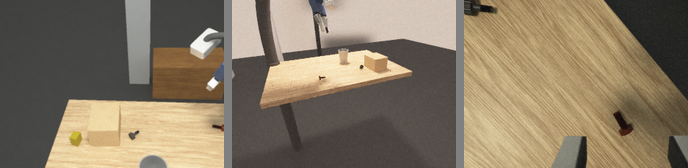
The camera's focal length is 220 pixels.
Input: Distance the end effector must still advance to draw level with the bolt at (x=623, y=125)? In mm, please. Digits only.
Output: 211
